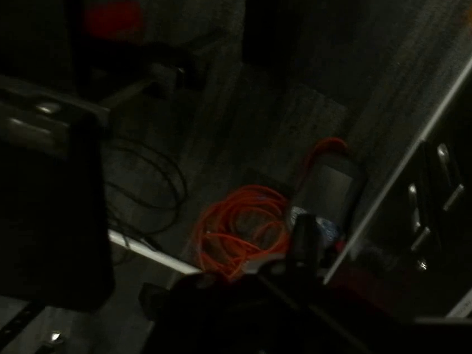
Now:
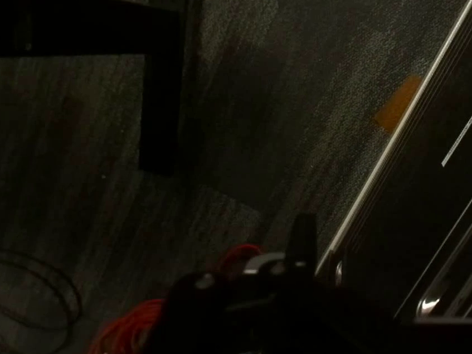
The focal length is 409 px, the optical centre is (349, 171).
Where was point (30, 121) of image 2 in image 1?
[139, 16]
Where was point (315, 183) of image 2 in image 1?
[400, 80]
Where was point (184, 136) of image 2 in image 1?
[279, 31]
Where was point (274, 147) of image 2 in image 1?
[363, 43]
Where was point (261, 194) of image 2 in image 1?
[348, 90]
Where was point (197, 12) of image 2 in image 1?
out of view
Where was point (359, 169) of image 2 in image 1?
[443, 66]
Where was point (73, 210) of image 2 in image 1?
[178, 102]
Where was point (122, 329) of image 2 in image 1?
[224, 209]
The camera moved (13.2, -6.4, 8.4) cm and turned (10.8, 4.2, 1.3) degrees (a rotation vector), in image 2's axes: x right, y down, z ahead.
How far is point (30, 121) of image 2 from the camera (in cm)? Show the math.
Same point in image 1: (139, 16)
Lens distortion: small
With the camera's turn undone = (139, 16) rotated by (-10.8, -4.2, -1.3) degrees = (109, 100)
Shift in x = 109 - 30 = 79 px
Pixels from centre = 109 - 349 = -240 px
Depth = (focal length * move right - pixels from centre * move ahead) / shift = (409 * 13.2 - (-240) * 8.4) / 79 = (5398.8 - (-2016)) / 79 = 7414.8 / 79 = 93.9 cm
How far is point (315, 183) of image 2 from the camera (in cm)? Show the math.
Same point in image 1: (400, 80)
Lens distortion: small
With the camera's turn undone = (400, 80) rotated by (-10.8, -4.2, -1.3) degrees = (368, 158)
Shift in x = 368 - 315 = 53 px
Pixels from centre = 368 - 349 = 19 px
Depth = (focal length * move right - pixels from centre * move ahead) / shift = (409 * 13.2 - 19 * 8.4) / 53 = (5398.8 - 159.6) / 53 = 5239.2 / 53 = 98.9 cm
